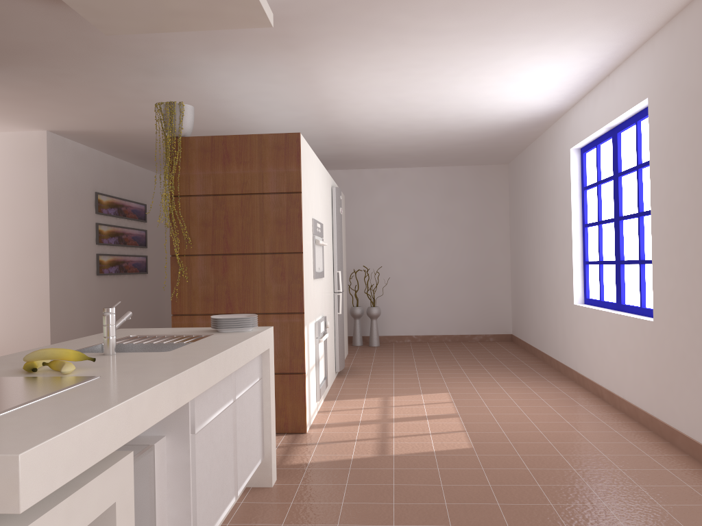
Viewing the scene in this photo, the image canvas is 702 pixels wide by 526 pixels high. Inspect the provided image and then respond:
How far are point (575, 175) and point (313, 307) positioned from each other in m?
2.82

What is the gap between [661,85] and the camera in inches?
145

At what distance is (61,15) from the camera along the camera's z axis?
10.8 ft

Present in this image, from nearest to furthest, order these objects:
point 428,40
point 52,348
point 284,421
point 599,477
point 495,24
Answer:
point 52,348 → point 599,477 → point 495,24 → point 428,40 → point 284,421

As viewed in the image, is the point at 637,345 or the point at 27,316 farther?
the point at 27,316

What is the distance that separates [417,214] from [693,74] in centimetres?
546

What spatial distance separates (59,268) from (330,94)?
3.34 metres

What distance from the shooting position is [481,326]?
28.2 feet

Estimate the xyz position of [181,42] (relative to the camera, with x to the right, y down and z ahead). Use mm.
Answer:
(-1041, -1352, 3730)

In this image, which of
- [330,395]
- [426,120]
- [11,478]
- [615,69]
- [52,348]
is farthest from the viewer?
[426,120]

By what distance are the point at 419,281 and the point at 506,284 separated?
1223 mm

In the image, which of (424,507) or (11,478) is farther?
(424,507)

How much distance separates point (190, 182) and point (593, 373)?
11.7 feet

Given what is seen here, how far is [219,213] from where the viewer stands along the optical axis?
4072 mm

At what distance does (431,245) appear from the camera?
28.4ft

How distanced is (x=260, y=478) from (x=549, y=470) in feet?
4.96

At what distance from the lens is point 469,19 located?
347 cm

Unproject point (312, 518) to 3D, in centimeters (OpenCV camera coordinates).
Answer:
(-17, 112, 267)

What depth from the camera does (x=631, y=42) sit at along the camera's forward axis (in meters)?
3.90

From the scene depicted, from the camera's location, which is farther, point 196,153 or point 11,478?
point 196,153

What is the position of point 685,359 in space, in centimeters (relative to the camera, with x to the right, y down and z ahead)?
(190, 55, 346)

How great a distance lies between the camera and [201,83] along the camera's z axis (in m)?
4.56

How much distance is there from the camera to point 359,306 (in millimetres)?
8524
